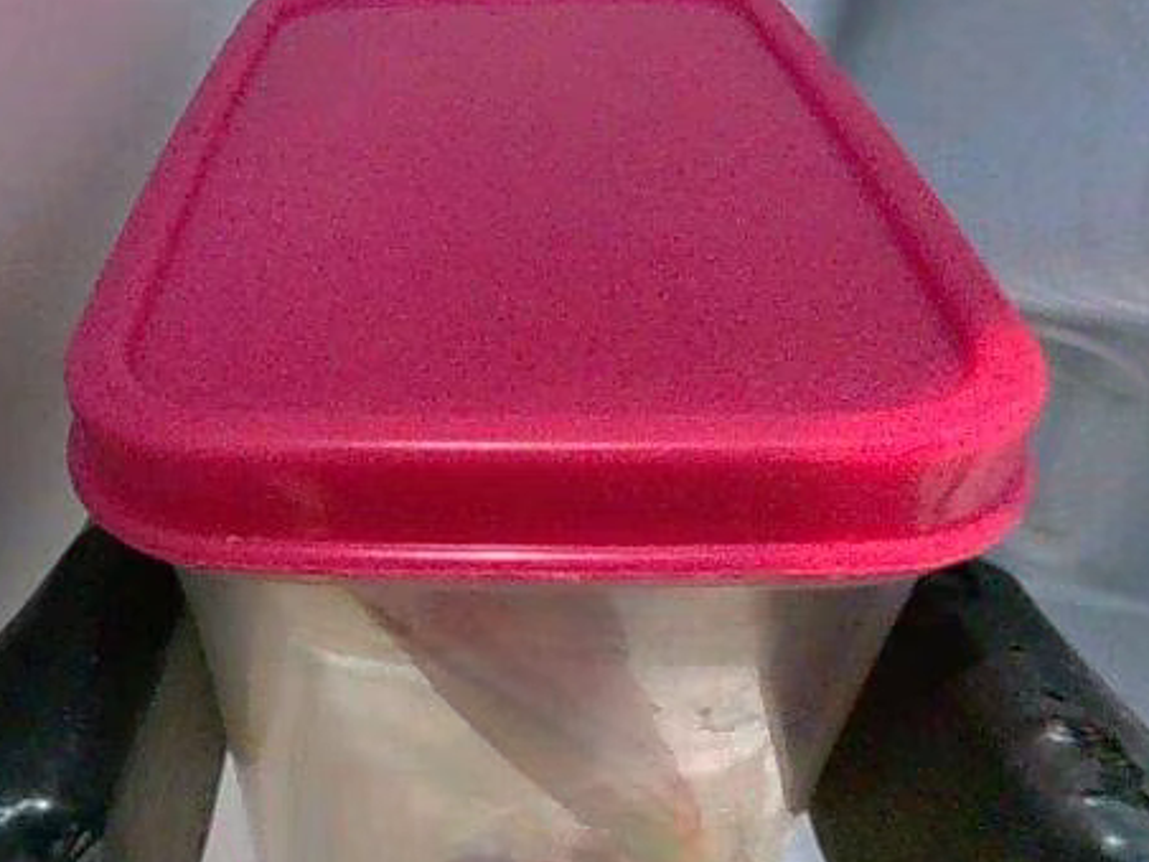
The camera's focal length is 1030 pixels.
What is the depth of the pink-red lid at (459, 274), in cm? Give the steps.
True size ≈ 6.0 cm
Edges: (102, 274), (987, 274)
Size in pixels = 987 − 102 = 885 px
Depth = focal length × true size ÷ size in pixels = 1030 × 6.0 ÷ 885 = 7.0 cm
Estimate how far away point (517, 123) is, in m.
0.088
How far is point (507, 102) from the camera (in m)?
0.091
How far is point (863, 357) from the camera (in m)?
0.061
